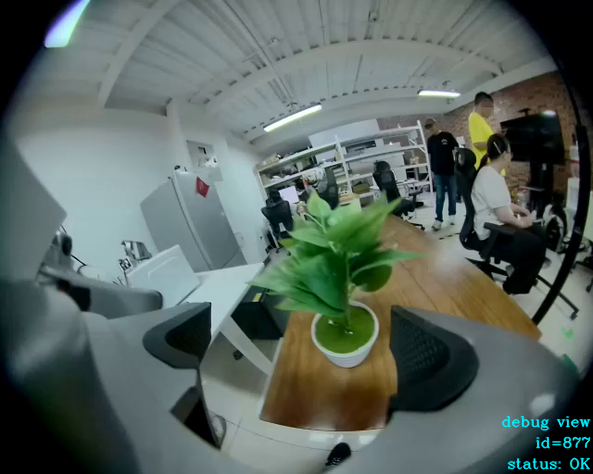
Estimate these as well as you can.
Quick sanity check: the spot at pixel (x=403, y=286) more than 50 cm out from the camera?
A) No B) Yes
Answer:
A)
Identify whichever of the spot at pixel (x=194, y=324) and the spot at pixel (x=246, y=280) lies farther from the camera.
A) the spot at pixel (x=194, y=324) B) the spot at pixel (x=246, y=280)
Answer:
B)
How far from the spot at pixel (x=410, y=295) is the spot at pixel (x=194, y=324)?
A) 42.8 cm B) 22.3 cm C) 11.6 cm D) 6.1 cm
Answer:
A)
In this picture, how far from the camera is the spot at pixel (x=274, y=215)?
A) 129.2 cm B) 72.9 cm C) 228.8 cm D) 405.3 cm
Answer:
C)
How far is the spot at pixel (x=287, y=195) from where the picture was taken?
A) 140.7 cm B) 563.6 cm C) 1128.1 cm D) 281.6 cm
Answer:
D)
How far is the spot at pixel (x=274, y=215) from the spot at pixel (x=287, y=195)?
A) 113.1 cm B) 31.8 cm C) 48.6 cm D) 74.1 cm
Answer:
D)
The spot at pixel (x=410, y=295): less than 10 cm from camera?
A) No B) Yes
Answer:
A)
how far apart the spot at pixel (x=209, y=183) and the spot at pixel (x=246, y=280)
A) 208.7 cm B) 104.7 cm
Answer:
B)
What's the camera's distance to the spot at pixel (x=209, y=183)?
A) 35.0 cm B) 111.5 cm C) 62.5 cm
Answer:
B)
